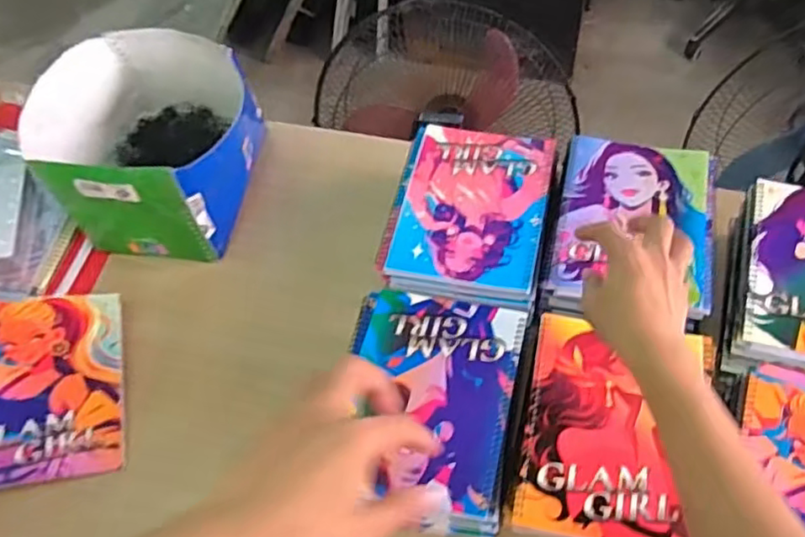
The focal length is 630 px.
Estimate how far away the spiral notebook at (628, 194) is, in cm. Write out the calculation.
Edge pixels: (576, 136), (576, 310)
Actual size ≈ 18.2 cm
Size in the image = 310 - 136 = 174 px
Depth = focal length × actual size / size in the image = 630 × 18.2 / 174 = 65.9 cm
